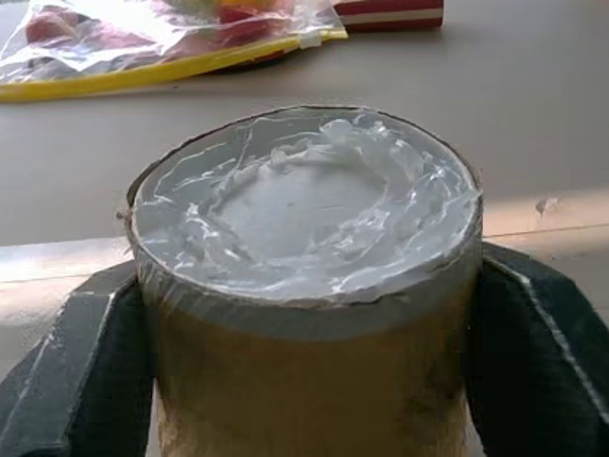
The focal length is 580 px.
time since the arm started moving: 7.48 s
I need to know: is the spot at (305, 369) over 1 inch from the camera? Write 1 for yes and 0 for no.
1
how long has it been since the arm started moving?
it's been 7.48 s since the arm started moving.
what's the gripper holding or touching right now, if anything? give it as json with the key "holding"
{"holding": "a brown cylindrical object with a whitish, translucent top"}
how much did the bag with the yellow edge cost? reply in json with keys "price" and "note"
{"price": null, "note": "can't tell the price from the photo"}
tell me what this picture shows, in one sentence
a dark two-fingered gripper has a brown cylinder with a cloudy white top between its fingers, with a clear plastic bag with a yellow edge and a red striped item on the grey surface behind it.
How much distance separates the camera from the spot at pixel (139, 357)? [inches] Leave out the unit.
3.3
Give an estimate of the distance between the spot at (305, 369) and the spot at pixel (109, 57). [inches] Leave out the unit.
14.2
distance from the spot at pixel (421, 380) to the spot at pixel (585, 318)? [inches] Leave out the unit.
0.9
